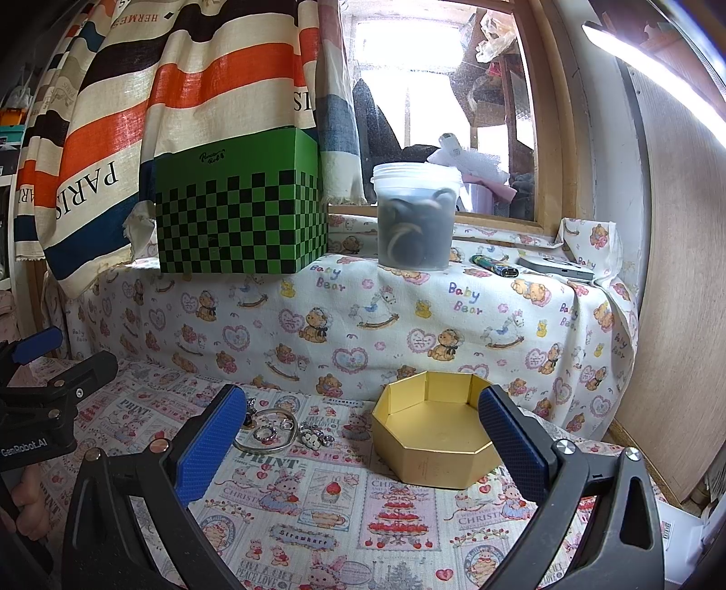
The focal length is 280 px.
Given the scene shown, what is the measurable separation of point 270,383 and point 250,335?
0.06m

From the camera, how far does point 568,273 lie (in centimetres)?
25.8

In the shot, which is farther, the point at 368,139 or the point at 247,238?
the point at 368,139

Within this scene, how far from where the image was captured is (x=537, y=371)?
0.833 ft

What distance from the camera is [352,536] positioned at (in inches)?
5.24

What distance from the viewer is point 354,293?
257 millimetres

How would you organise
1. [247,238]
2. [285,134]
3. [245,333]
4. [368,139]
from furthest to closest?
[368,139] > [245,333] > [247,238] > [285,134]

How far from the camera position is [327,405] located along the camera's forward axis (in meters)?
0.28

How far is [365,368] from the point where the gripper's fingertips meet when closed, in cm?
15.2

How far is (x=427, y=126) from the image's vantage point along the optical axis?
0.44 m

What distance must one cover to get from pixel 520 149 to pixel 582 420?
1.481 ft

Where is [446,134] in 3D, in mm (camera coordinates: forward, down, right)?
(391, -289, 141)

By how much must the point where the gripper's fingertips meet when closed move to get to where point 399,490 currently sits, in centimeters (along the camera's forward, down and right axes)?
(4.4, 10.1, 2.6)

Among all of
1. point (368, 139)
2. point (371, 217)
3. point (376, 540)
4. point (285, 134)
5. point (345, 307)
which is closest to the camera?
point (376, 540)

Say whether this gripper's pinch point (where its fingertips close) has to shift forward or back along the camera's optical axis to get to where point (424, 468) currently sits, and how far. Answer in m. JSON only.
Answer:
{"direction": "forward", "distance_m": 0.039}

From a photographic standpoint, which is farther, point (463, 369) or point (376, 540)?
point (463, 369)

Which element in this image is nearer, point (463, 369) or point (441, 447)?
point (441, 447)

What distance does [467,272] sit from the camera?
0.26 metres

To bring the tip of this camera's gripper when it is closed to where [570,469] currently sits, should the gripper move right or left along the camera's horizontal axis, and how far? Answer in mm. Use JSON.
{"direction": "right", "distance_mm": 53}

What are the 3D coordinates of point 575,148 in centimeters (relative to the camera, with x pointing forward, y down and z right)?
(27.5, -23.7, 31.8)

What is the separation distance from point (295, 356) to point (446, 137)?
411 mm

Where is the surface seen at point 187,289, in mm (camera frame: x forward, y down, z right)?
(273, -19, -201)

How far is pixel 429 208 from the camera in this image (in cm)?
24.2

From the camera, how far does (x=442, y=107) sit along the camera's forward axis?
0.42 m

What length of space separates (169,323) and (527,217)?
55.3 centimetres

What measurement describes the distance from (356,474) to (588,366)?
289 mm

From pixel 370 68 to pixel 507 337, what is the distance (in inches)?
22.59
